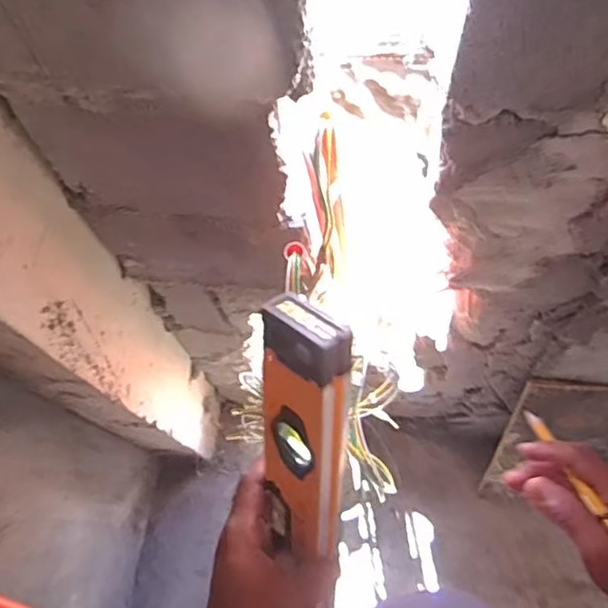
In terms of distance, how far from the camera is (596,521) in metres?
0.466

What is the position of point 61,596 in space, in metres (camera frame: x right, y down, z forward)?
(-0.438, 0.524, 1.125)

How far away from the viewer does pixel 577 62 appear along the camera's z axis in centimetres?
41.4

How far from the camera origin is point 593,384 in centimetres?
101.9

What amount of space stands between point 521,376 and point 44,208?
818mm

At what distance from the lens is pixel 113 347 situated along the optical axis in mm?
877

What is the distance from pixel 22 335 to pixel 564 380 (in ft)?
2.742

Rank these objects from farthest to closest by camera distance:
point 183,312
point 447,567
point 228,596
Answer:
point 447,567
point 183,312
point 228,596

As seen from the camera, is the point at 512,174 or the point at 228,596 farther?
the point at 512,174

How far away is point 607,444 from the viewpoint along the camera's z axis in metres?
1.173

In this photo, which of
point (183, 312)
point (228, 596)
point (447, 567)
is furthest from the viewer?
point (447, 567)

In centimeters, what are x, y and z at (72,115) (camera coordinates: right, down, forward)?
(-21.0, -17.2, 53.9)

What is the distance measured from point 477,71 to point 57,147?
0.411 m

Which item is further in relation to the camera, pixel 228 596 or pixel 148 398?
pixel 148 398

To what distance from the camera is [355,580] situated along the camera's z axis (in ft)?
4.755

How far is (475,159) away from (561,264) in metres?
0.244

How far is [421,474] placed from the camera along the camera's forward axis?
151.8 centimetres

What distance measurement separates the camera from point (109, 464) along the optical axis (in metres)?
1.290

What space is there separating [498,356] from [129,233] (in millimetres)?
642

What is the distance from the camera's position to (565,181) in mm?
550

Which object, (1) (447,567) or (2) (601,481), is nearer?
(2) (601,481)

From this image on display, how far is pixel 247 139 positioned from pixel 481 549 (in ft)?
4.131

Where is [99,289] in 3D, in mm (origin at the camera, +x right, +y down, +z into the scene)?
(-275, -21, 815)
